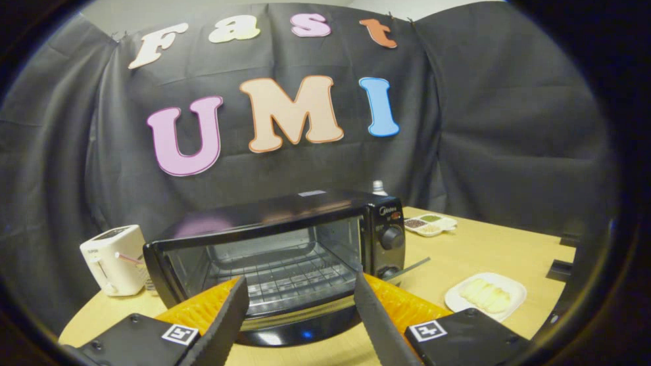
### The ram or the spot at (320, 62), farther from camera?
No ram in view, so I can't say.

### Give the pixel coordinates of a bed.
I'd need a view that shows the bed, and this one doesn't.

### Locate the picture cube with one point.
The camera can't see the picture cube from here.

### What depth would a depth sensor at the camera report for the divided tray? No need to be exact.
About 59 centimetres from the camera.

